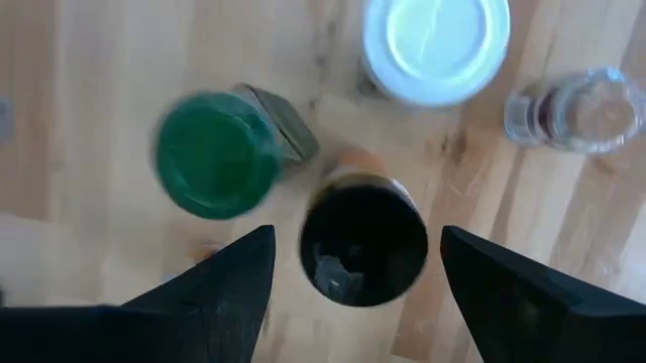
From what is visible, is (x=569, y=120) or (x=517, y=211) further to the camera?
(x=517, y=211)

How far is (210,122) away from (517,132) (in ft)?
0.583

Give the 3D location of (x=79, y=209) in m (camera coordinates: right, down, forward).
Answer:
(-0.186, 0.020, 0.241)

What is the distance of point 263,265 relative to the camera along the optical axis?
91 millimetres

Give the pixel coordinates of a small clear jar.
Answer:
(580,106)

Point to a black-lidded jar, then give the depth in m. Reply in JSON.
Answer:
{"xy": [363, 247], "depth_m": 0.108}

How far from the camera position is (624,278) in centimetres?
22.1

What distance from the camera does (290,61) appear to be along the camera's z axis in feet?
0.679

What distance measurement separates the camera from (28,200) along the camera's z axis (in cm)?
24.1

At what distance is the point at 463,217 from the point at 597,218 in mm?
87

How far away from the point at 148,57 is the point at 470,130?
21.4cm

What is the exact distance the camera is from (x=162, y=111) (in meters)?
0.220

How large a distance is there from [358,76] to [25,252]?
0.285m

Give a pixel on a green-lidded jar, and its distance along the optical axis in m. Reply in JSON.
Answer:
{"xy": [217, 151], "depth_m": 0.109}

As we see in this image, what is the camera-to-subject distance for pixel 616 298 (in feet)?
0.200

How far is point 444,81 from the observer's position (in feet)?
0.341

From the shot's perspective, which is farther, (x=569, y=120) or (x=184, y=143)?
(x=569, y=120)

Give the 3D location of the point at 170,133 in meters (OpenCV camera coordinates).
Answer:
(-0.054, -0.017, 0.109)

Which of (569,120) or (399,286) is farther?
(569,120)

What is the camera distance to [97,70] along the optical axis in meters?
0.215

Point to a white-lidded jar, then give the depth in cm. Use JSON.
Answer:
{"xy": [436, 45], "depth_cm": 10.3}
